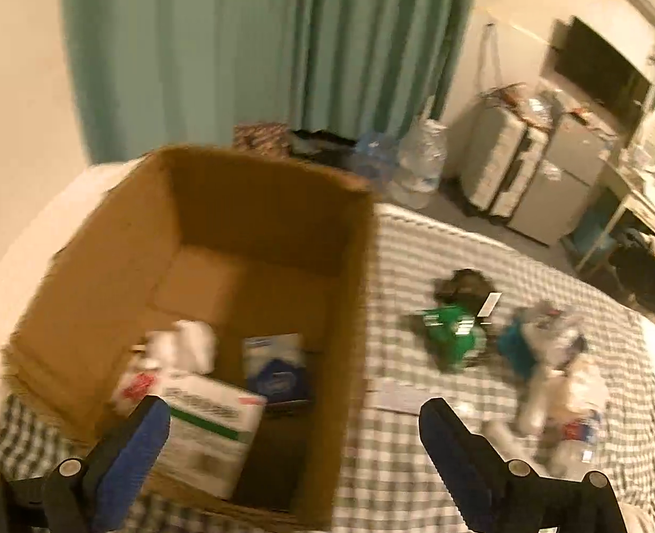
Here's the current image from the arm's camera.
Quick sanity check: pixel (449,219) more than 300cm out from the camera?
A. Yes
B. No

B

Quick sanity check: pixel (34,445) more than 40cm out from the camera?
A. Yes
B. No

B

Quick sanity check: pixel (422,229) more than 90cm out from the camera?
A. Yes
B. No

B

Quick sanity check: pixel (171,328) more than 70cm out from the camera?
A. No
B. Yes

A

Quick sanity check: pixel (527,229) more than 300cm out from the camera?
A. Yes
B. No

B

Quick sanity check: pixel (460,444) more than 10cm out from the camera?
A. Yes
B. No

B

